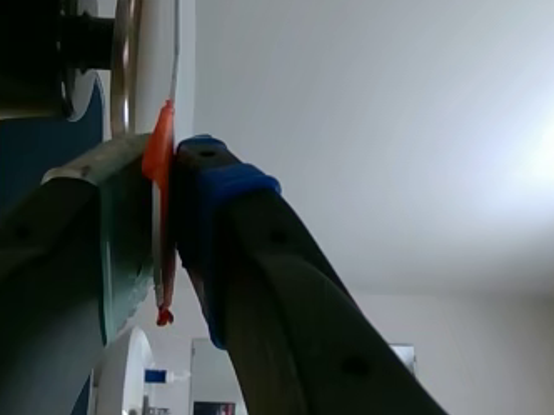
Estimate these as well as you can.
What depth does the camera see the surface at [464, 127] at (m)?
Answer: I'd say 1.650 m.
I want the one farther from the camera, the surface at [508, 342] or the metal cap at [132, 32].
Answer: the surface at [508, 342]
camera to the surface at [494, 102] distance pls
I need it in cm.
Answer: Approximately 155.4 cm.
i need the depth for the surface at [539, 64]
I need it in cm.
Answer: The camera is 142.5 cm from the surface at [539, 64].
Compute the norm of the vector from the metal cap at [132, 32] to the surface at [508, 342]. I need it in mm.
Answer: It's about 2767 mm.
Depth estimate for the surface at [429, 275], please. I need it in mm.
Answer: It's about 2526 mm away.
